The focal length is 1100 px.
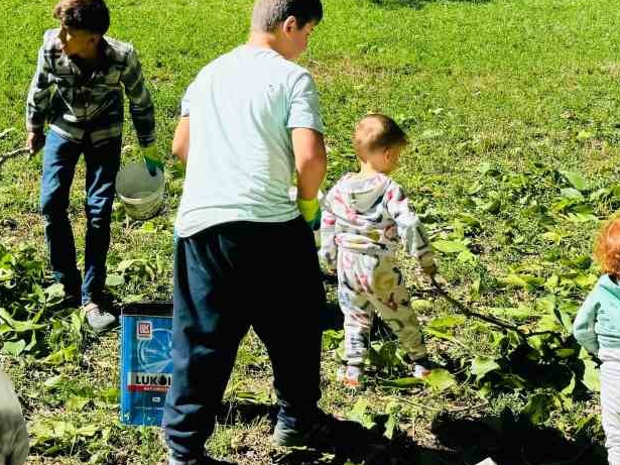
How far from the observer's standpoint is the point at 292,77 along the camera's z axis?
11.8 feet

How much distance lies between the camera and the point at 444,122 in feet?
30.5

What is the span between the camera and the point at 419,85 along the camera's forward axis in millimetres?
10602

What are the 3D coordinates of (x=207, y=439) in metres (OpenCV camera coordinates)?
(-0.37, 0.74, 3.96)

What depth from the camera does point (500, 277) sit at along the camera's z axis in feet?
19.8

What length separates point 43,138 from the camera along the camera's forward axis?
17.8 feet

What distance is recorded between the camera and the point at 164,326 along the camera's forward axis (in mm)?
4105

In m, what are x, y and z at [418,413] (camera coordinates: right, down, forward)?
(0.44, 0.73, 4.60)

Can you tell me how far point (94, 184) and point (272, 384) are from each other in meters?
1.35

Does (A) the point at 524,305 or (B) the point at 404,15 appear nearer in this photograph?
(A) the point at 524,305

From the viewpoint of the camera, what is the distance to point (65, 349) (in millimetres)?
4912

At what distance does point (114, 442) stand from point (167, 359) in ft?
1.32

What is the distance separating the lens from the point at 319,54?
11771 mm

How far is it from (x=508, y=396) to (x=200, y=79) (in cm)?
193

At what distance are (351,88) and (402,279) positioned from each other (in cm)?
592

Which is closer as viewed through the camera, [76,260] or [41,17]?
[76,260]

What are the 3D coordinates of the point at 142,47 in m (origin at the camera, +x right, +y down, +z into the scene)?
(-1.78, -1.96, 11.47)

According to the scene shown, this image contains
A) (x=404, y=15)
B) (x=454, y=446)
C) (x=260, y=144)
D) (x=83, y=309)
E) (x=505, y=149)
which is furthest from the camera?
(x=404, y=15)

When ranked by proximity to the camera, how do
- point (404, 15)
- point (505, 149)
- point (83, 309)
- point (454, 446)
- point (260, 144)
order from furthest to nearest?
point (404, 15)
point (505, 149)
point (83, 309)
point (454, 446)
point (260, 144)

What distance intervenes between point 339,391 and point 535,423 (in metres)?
0.81

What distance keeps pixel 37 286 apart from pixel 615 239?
3.01 meters

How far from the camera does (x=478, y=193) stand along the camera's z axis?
7453mm

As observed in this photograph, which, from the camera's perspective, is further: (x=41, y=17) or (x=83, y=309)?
(x=41, y=17)
